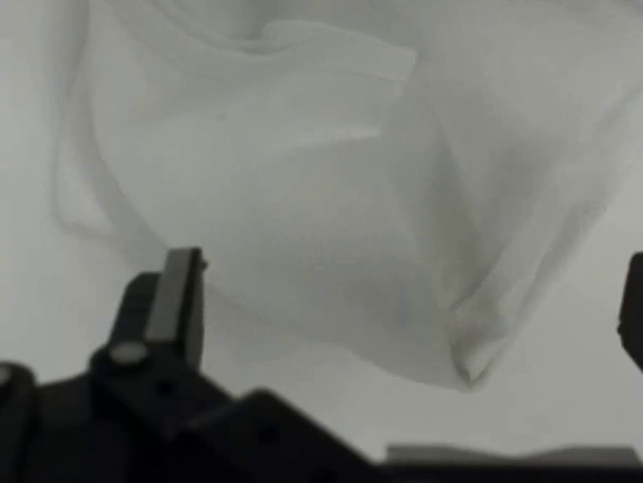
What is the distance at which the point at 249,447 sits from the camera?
0.090m

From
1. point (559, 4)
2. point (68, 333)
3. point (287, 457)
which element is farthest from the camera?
point (68, 333)

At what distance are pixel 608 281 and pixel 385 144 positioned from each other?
120 millimetres

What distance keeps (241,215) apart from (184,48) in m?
0.059

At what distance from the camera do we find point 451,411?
35.3cm

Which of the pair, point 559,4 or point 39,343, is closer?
point 559,4

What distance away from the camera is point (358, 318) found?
0.888ft

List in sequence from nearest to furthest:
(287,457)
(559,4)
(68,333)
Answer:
1. (287,457)
2. (559,4)
3. (68,333)

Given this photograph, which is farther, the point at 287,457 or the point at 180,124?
the point at 180,124

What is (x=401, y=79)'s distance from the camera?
26.3cm

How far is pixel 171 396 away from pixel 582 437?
0.300 meters

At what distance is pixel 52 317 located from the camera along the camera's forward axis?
0.314 meters

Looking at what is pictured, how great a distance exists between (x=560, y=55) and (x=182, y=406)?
0.202 m

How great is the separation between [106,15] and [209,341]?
0.471 feet

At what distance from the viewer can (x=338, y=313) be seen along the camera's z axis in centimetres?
27.0

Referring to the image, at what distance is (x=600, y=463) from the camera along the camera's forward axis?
0.338ft

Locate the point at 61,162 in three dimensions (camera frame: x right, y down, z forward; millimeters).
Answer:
(-97, -29, 280)

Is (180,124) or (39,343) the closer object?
(180,124)

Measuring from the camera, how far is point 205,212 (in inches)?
10.26

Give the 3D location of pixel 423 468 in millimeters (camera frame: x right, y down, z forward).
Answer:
(12, 28, 97)

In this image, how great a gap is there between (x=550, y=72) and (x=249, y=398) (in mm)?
199

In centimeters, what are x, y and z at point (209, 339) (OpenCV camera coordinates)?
(-4.7, 4.1, 32.4)

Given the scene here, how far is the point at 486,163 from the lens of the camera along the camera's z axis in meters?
0.275
